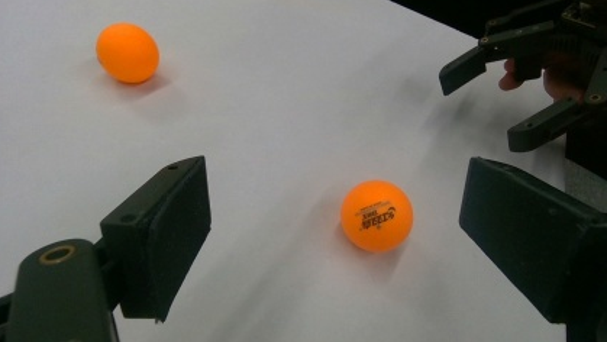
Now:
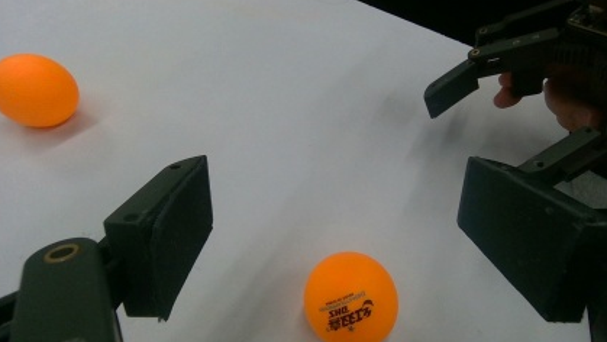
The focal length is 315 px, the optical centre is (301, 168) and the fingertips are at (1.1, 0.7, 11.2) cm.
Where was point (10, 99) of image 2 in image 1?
[109, 58]
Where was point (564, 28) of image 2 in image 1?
[559, 21]
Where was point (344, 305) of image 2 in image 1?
[374, 209]
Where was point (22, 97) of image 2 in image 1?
[121, 57]
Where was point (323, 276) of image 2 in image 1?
[358, 193]
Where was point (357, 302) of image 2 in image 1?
[384, 208]
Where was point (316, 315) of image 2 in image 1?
[352, 220]
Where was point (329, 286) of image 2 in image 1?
[361, 200]
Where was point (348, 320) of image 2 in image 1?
[377, 221]
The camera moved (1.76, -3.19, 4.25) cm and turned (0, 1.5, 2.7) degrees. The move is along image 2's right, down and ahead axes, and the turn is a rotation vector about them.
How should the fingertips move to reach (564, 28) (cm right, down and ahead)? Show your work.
In image 1: (559, 21)
Lens distortion: small
Corrected for the turn = (559, 21) rotated by (0, -1.5, -2.7) degrees = (539, 12)
Parallax in x = 539 − 564 = -25 px
Pixels from centre = 539 − 301 = 238 px
Depth = (focal length × move right − pixels from centre × move ahead) ÷ parallax = (315 × 1.76 − 238 × 4.25) ÷ (-25) = (554.4 − 1011.5) ÷ (-25) = -457.1 ÷ (-25) = 18.3 cm
Right of the camera ≈ 15.5 cm
Down from the camera ≈ -8.2 cm
Offset = (right, down, depth) − fingertips = (15.5, -8.2, 18.3) − (1.1, 0.7, 11.2) = (14.4, -8.9, 7.1) cm
Between the fingers? no
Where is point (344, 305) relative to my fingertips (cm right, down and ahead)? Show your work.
In image 1: (374, 209)
Lens distortion: small
Corrected for the turn = (374, 209) rotated by (0, -1.5, -2.7) degrees = (367, 205)
Parallax in y = 205 − 305 = -100 px
Pixels from centre = 205 − 168 = 37 px
Depth = (focal length × move down − pixels from centre × move ahead) ÷ parallax = (315 × (-3.19) − 37 × 4.25) ÷ (-100) = (-1004.85 − 157.25) ÷ (-100) = -1162.1 ÷ (-100) = 11.6 cm
Right of the camera = (x − centre x) × depth ÷ focal length = (344 − 301) × 11.6 ÷ 315 = 1.6 cm
Down from the camera = (y − centre y) × depth ÷ focal length = (305 − 168) × 11.6 ÷ 315 = 5.0 cm
Offset = (right, down, depth) − fingertips = (1.6, 5.0, 11.6) − (1.1, 0.7, 11.2) = (0.5, 4.3, 0.4) cm
Between the fingers? no
